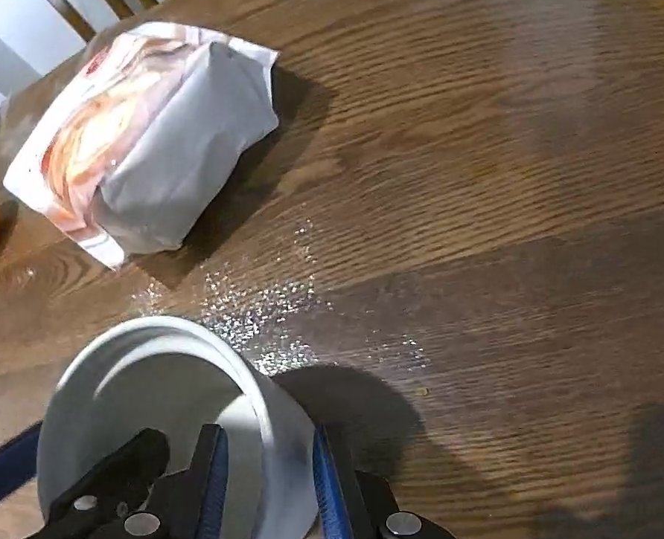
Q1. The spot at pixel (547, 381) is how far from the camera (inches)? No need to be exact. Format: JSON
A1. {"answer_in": 6}

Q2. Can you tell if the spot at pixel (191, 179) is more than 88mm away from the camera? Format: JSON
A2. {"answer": true}

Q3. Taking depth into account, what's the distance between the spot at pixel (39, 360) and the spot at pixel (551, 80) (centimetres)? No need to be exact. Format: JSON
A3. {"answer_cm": 31}

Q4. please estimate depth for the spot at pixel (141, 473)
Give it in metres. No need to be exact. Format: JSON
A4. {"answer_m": 0.13}

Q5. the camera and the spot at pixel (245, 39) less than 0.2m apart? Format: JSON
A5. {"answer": false}

